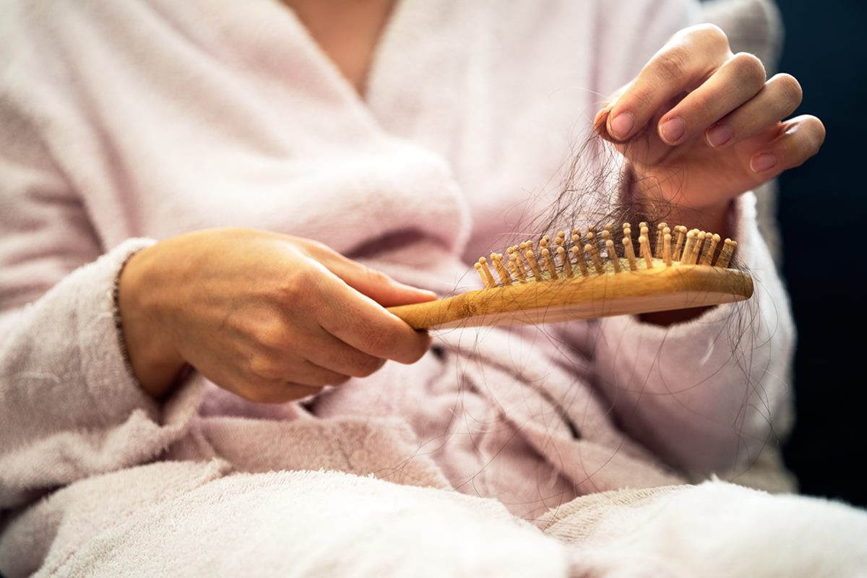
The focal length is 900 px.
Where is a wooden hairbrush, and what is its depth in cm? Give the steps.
Position in the image: (591, 280)
Endpoints: (389, 308), (747, 274)
Size in pixels = sqrt((747 - 389)**2 + (308 - 274)**2) = 360 px
Real size ~ 16.5 cm
Depth = focal length * real size / size in pixels = 900 * 16.5 / 360 = 41.2 cm
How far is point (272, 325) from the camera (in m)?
0.463
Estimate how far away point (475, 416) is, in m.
0.566
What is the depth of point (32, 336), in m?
0.520
